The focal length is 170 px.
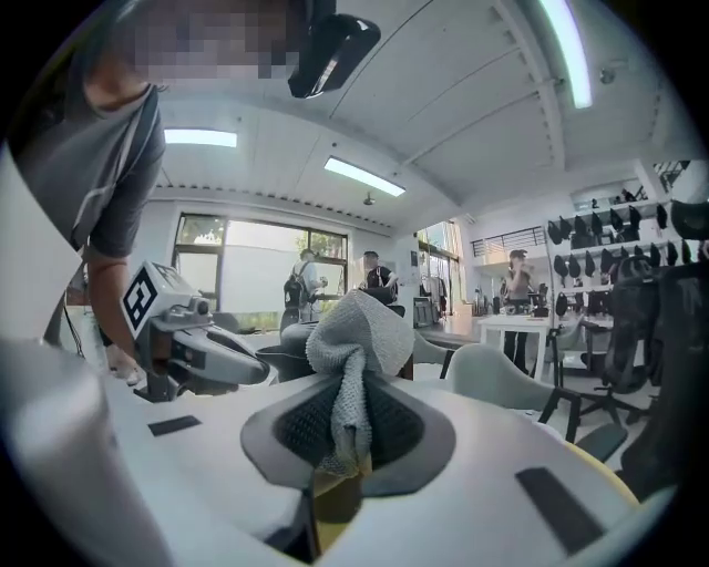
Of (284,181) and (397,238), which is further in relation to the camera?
(397,238)

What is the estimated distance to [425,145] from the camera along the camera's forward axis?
169.6 centimetres

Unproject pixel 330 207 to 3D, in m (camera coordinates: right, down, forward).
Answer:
(-0.500, -1.684, 3.311)

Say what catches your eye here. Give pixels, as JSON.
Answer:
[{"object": "window", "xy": [238, 267]}]

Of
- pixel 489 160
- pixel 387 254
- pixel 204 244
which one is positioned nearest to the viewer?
pixel 489 160

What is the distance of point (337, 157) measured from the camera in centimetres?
164.1

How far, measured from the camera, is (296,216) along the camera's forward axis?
309.3cm

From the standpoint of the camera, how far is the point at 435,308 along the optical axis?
4587 millimetres

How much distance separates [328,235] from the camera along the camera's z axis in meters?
3.735

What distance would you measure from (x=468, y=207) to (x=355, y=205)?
2240 mm

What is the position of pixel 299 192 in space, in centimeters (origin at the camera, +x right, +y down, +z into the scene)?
(-99.7, -173.8, 272.7)

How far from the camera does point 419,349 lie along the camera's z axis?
1.091m

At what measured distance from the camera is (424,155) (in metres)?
1.872

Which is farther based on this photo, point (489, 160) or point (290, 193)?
point (290, 193)

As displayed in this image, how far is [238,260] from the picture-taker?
2.860m

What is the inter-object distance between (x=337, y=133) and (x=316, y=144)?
0.438 m

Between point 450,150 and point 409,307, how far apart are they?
342.5 centimetres

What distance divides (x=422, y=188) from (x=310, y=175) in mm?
1939
